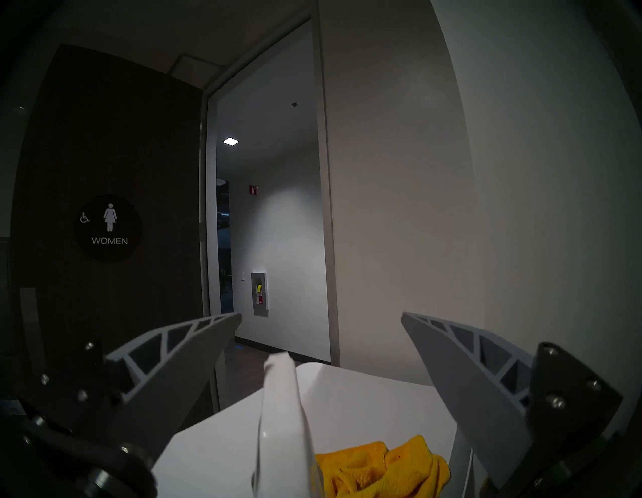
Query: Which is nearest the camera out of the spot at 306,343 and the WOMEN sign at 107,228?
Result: Should be the WOMEN sign at 107,228.
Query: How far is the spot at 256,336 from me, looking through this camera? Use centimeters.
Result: It's 361.6 cm away.
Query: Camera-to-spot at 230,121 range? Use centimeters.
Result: 236.5 cm.
